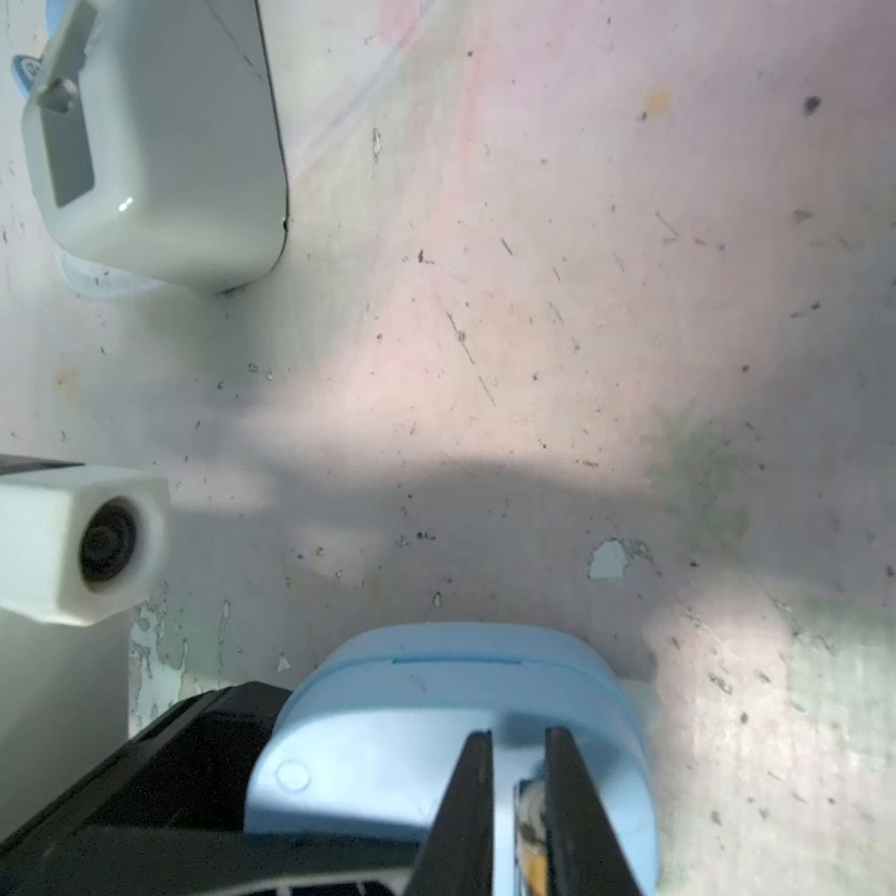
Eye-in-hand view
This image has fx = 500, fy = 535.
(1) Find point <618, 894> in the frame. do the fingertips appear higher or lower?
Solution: higher
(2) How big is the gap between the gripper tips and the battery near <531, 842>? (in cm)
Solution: 1.4 cm
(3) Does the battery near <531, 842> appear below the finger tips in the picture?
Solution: yes
